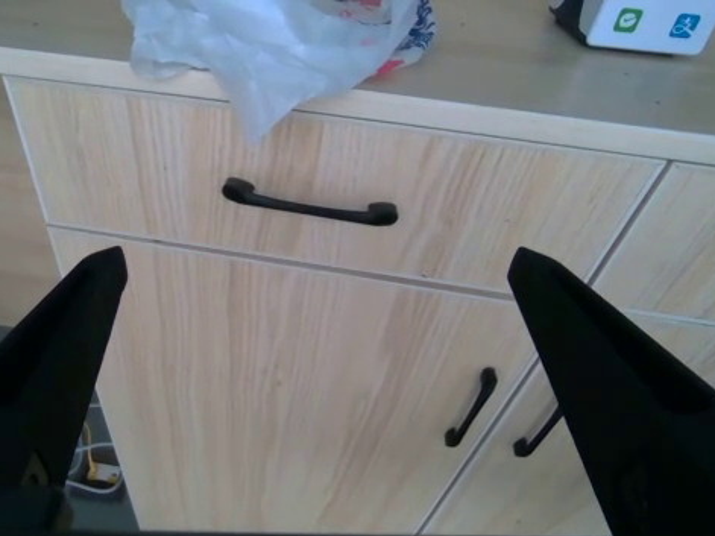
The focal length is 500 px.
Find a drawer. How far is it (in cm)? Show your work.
Position in the image: (135, 154)
Edges: (29, 151), (619, 231)
Apparent size = sqrt((619 - 29)**2 + (231 - 151)**2) = 595 px
Actual size ~ 43.2 cm
Depth = focal length * actual size / apparent size = 500 * 43.2 / 595 = 36.3 cm
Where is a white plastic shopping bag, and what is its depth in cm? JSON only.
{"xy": [287, 50], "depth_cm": 27.2}
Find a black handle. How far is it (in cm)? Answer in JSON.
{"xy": [378, 214], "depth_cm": 35.3}
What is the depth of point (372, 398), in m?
0.517
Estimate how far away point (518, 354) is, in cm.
44.3
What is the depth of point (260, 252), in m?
0.408
